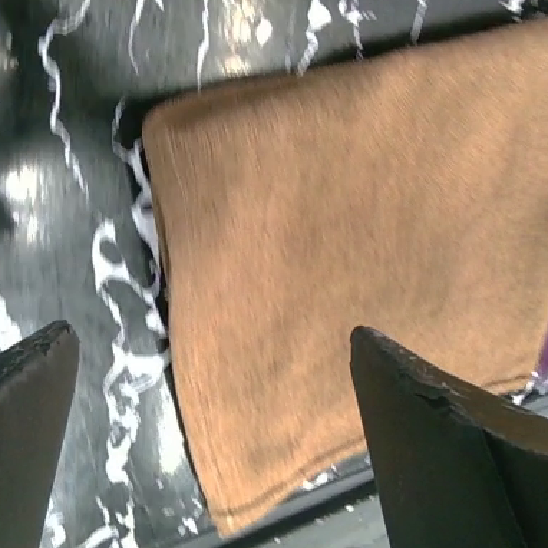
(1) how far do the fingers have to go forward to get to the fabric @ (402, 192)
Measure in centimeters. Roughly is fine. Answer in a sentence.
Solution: To be level with the fabric @ (402, 192), the gripper must still advance 9 cm.
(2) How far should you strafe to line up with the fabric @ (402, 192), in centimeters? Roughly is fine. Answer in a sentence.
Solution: To line the gripper up with the fabric @ (402, 192), it needs to move 8 cm right.
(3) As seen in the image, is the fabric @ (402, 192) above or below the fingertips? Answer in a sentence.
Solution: The fabric @ (402, 192) appears above the fingertips in the image.
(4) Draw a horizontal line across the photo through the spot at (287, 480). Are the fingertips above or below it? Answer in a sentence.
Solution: The fingertips appear above the spot at (287, 480) in the photo.
